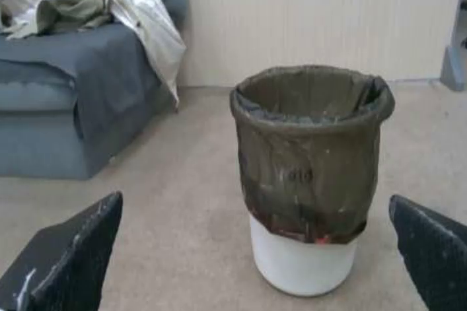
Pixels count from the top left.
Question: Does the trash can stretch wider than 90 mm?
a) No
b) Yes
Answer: b)

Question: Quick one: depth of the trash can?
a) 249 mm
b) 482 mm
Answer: b)

